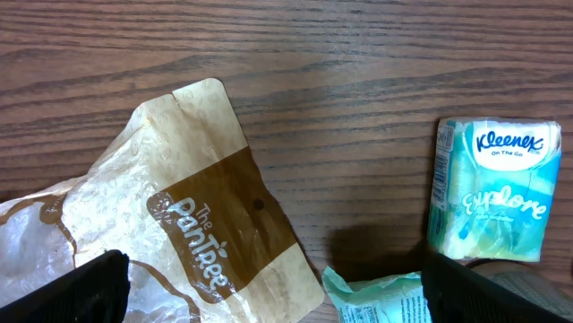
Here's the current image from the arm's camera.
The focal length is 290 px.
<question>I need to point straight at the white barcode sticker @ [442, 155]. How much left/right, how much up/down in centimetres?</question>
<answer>Right: 8.6 cm / up: 0.8 cm</answer>
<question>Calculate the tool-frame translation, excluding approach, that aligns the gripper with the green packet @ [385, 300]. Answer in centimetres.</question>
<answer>Right: 5.5 cm / down: 6.2 cm</answer>
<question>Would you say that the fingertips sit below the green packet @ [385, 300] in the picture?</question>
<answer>No</answer>
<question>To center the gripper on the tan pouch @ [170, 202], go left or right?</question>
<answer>Left</answer>
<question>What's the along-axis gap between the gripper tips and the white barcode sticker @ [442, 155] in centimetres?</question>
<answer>About 7.2 cm</answer>
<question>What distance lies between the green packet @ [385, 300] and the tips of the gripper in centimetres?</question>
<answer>About 9.1 cm</answer>
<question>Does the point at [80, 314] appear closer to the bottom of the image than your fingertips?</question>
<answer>Yes</answer>
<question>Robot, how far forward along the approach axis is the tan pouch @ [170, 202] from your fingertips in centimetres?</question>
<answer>About 5.3 cm</answer>
